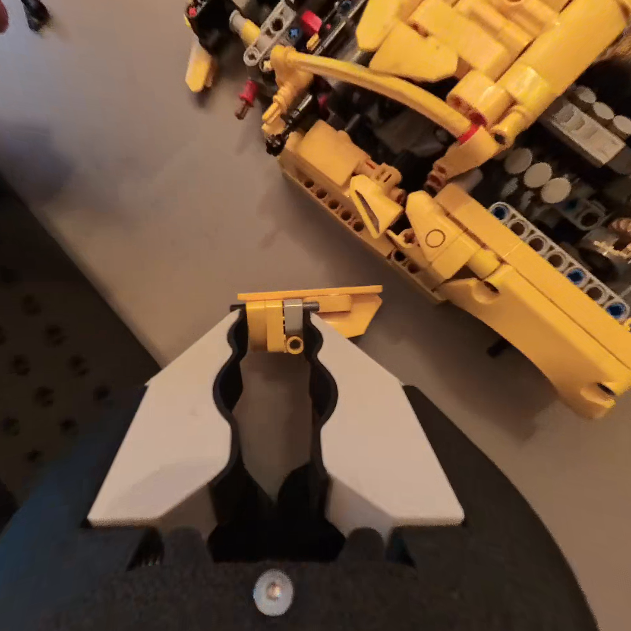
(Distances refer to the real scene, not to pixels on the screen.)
1. Measure pixel <259, 267> to pixel <208, 477>, straight line.
13.0 cm
2. the depth at pixel <259, 267>?
18.1 cm
3. closer to camera: pixel <271, 363> or pixel <313, 107>?
pixel <313, 107>
4. With pixel <106, 519> as zero, what's the depth of pixel <231, 423>?
2.4 cm
5. Estimate the distance that separates pixel <231, 423> and pixel <313, 107>.
12.1 cm
